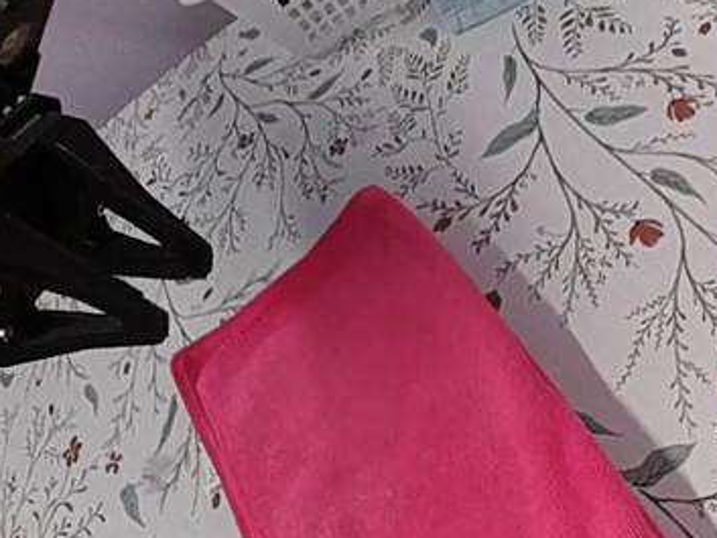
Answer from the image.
**Question:** Which one is closer up, the spot at x=96, y=1 or the spot at x=21, y=526? Reply in plain English.
**Answer:** The spot at x=96, y=1 and the spot at x=21, y=526 differ in depth, and the closer of them is the spot at x=21, y=526.

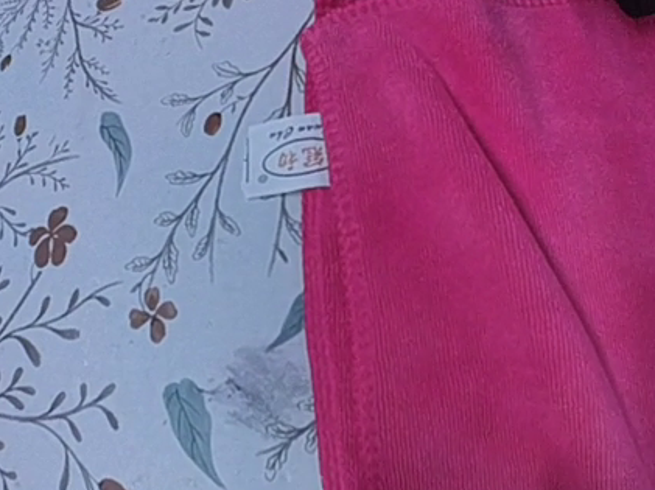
**Question:** Which one is closer up, the spot at x=189, y=277 or the spot at x=512, y=375? Reply in plain English.
**Answer:** The spot at x=189, y=277 and the spot at x=512, y=375 differ in depth, and the closer of them is the spot at x=512, y=375.

